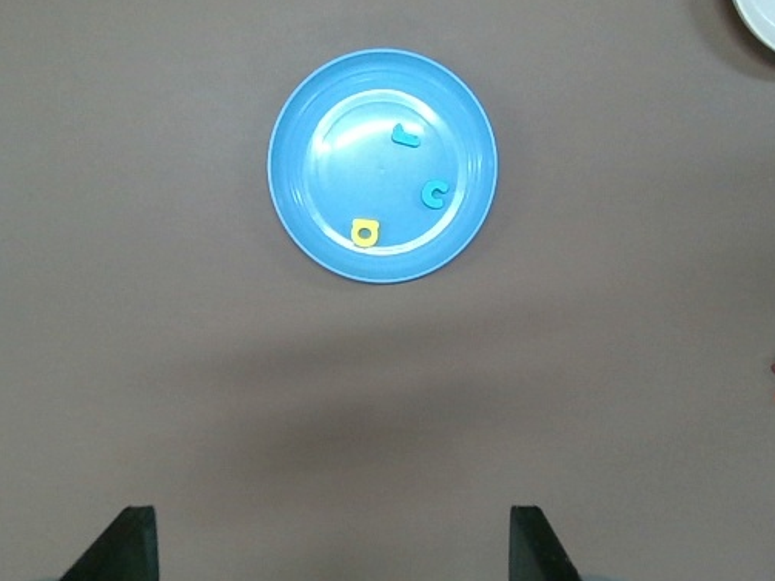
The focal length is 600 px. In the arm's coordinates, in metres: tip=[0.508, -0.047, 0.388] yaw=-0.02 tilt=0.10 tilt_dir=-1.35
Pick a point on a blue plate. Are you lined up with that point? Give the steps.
Blue plate: at (384, 159)
Where the gripper would land: (351, 281)
Offset right in the picture ≈ 0.033 m
Offset up in the picture ≈ 0.109 m
Picture right, in the arm's axes = (cos(yaw), sin(yaw)) = (cos(-0.02), sin(-0.02)) = (1.000, -0.020)
Picture up, in the arm's axes = (-sin(yaw), cos(yaw)) = (0.020, 1.000)
Move = offset right × picture right + offset up × picture up = 0.033 × (1.000, -0.020) + 0.109 × (0.020, 1.000) = (0.035, 0.108) m
New position = tip + move = (0.508, -0.047) + (0.035, 0.108) = (0.543, 0.061) m
Length of the move = √(0.035² + 0.108²) = 0.114 m
Lined up (within 0.02 m)? 0.114 ≥ 0.02, so no
